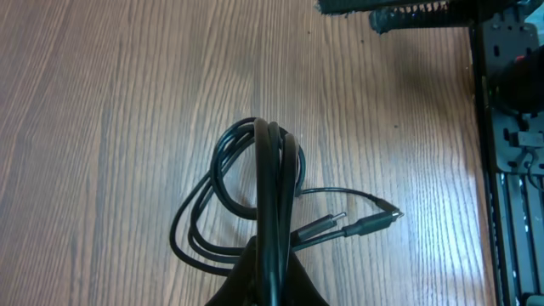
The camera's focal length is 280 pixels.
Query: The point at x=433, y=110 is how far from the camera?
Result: 36.0cm
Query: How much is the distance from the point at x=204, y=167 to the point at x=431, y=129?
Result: 29.3cm
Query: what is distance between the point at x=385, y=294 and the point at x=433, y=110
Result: 23.7cm
